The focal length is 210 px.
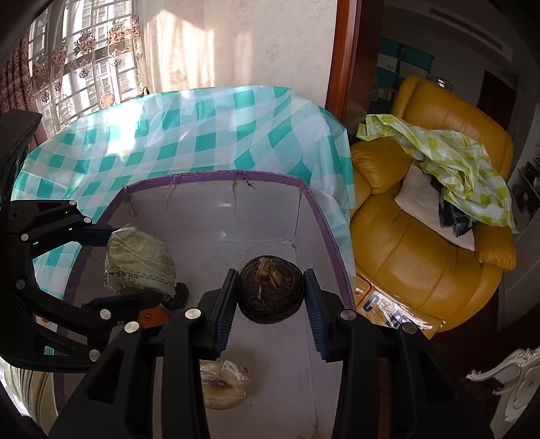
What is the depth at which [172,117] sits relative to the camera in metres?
0.499

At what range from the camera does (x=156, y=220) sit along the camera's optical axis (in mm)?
275

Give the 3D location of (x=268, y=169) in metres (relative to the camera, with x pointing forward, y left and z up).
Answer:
(0.374, 0.006, 0.102)

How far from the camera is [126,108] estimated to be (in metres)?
0.457

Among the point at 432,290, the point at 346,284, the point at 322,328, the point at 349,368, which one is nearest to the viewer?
the point at 349,368

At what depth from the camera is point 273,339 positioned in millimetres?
220

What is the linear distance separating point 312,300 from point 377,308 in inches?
32.43

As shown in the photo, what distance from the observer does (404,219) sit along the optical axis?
26.28 inches

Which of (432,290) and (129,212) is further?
(432,290)

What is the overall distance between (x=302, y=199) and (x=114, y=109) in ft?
2.200

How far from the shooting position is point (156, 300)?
0.397 feet

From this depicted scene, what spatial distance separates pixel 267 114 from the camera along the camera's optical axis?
45.2cm

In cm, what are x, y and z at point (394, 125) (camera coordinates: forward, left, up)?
(71.0, -52.9, 42.6)

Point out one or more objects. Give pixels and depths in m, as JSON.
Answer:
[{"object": "dark brown fruit", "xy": [270, 290], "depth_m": 0.101}, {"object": "wrapped green fruit", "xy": [140, 265], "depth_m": 0.124}, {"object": "box", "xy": [216, 177], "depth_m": 0.249}, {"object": "green checked cloth", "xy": [189, 135], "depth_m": 0.503}]

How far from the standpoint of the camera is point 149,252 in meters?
0.141

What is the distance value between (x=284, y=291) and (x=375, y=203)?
0.728m

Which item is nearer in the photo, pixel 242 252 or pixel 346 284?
pixel 346 284

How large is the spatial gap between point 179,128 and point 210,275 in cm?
45.4
